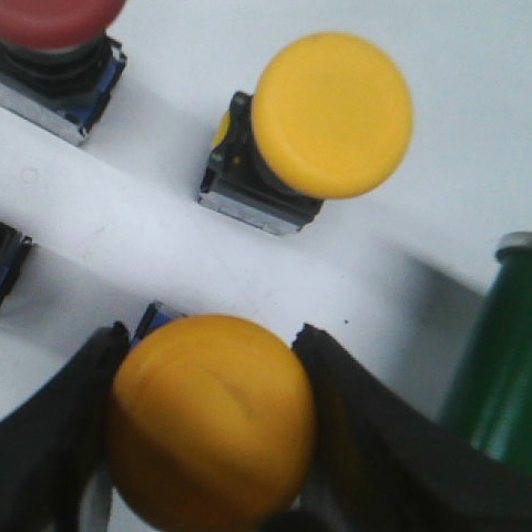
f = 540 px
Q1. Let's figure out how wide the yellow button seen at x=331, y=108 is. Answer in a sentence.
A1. It measures about 1.5 inches.

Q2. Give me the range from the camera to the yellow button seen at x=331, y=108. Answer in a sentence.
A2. It's 5.0 inches away.

